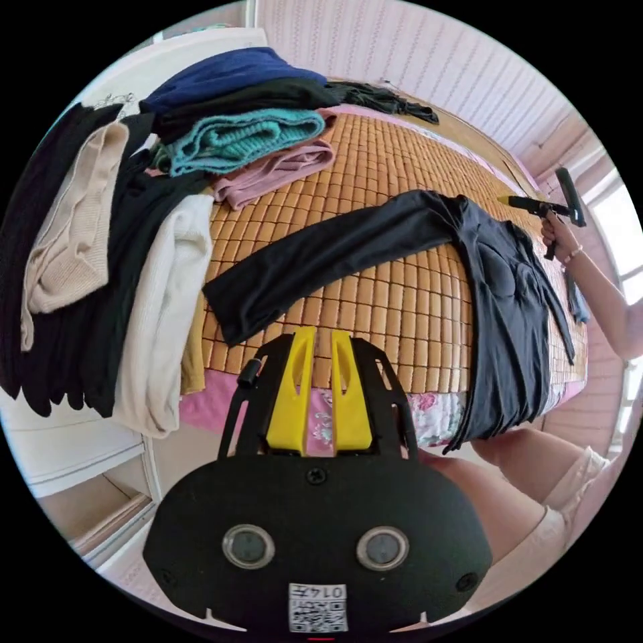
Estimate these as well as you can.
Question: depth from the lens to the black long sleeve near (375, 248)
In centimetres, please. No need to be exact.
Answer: 31

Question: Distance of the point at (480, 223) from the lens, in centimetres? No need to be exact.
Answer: 33

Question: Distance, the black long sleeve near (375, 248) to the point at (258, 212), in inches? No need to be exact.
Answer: 9

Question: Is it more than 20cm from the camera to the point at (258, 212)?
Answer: yes

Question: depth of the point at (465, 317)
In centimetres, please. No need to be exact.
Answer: 33

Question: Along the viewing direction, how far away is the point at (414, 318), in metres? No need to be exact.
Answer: 0.31

